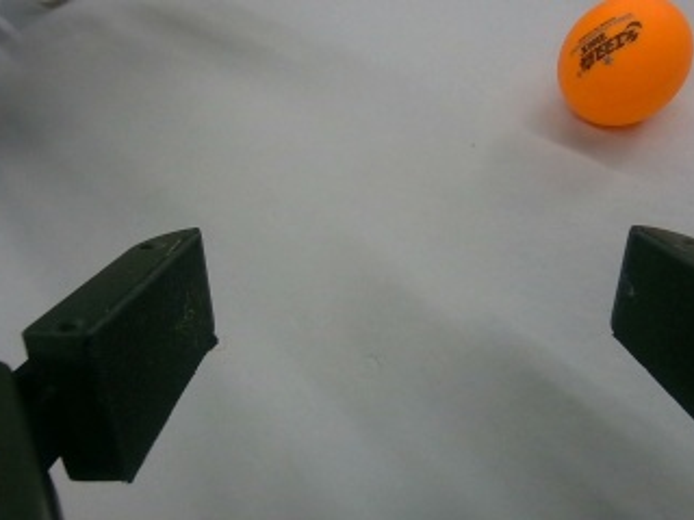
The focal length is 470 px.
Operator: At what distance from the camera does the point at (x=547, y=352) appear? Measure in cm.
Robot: 12.5 cm.
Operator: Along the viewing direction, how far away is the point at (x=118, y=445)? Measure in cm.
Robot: 6.9 cm.
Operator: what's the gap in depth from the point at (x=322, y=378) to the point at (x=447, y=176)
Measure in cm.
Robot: 2.6 cm.
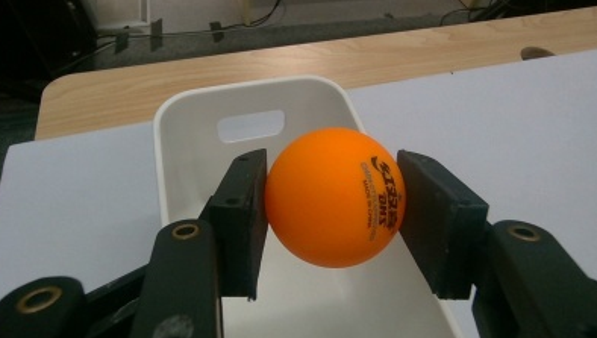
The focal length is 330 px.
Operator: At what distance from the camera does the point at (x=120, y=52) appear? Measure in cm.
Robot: 141.6 cm.
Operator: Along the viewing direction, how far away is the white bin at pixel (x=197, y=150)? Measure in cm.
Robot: 19.8 cm.
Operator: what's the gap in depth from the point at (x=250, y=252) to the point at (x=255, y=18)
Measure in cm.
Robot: 145.2 cm.
